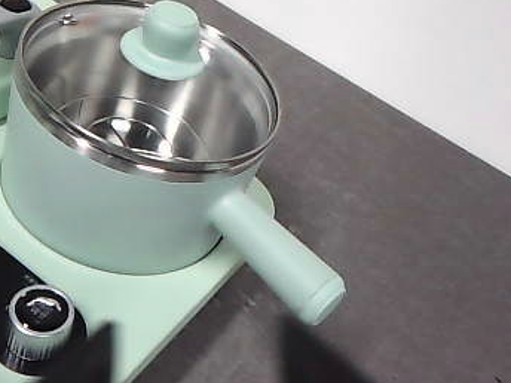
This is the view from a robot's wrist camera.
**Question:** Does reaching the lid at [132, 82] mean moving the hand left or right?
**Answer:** Left

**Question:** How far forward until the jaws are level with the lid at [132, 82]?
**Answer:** 282 millimetres

